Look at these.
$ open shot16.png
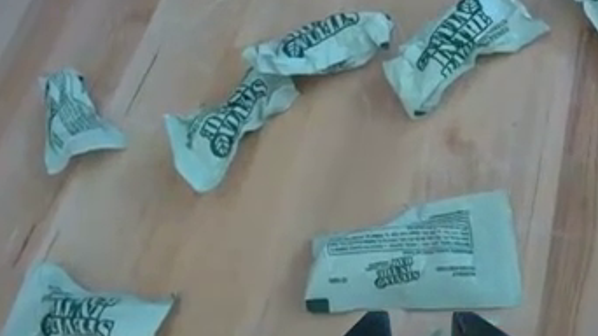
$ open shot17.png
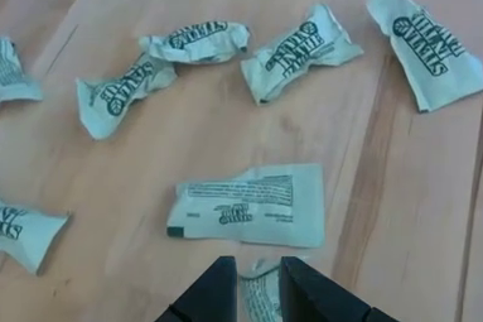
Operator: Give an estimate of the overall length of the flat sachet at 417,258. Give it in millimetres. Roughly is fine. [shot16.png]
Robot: 60 millimeters
